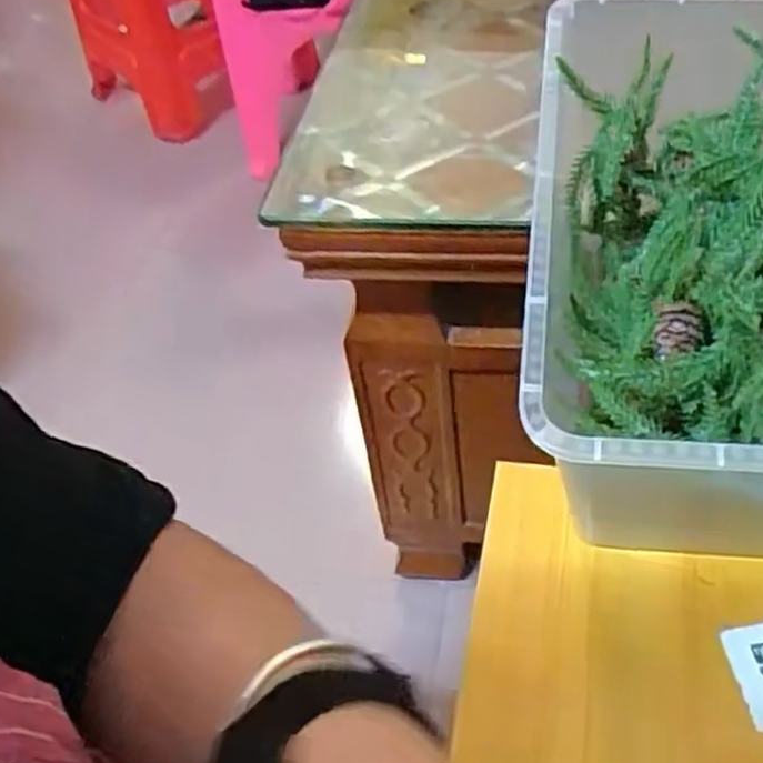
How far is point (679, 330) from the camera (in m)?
0.37
